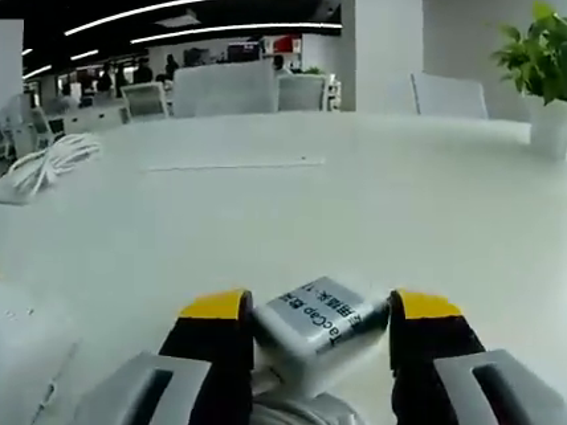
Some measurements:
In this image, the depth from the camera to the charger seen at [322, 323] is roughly 95 mm.
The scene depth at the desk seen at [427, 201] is 257 mm.
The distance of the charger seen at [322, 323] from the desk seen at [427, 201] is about 214 mm.
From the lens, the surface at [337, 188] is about 302 mm away.
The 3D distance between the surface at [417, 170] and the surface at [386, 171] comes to 47 mm.
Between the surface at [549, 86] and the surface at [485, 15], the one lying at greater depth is the surface at [485, 15].
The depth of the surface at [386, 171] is 343 mm.
